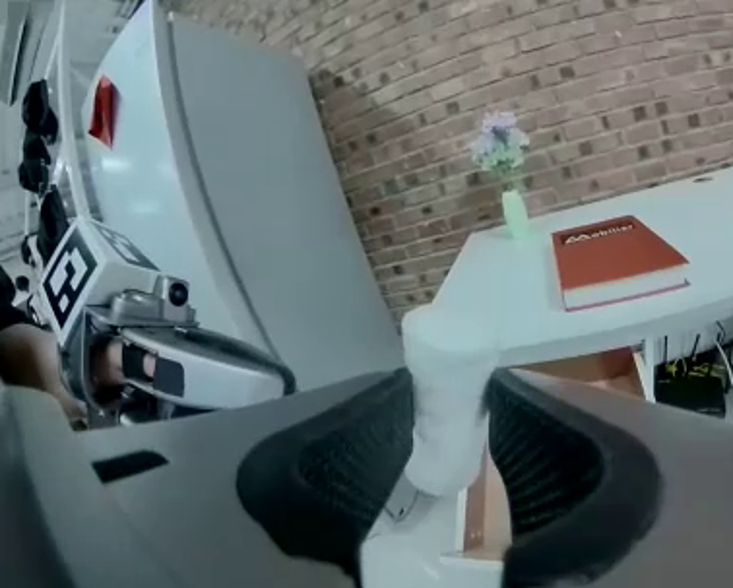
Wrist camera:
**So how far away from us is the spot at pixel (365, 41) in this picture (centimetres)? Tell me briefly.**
Relative to the camera, the spot at pixel (365, 41) sits at a depth of 78.3 cm.

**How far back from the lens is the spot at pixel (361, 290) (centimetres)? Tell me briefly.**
The camera is separated from the spot at pixel (361, 290) by 103.4 cm.

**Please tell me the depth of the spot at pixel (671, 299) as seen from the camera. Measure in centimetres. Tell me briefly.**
The estimated depth of the spot at pixel (671, 299) from the camera is 24.7 cm.

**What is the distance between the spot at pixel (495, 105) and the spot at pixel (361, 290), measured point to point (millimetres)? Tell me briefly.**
Between the spot at pixel (495, 105) and the spot at pixel (361, 290), the distance is 758 mm.

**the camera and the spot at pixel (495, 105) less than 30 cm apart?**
nope

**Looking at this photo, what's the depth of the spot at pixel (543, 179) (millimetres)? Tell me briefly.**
The z-distance from the camera to the spot at pixel (543, 179) is 742 mm.

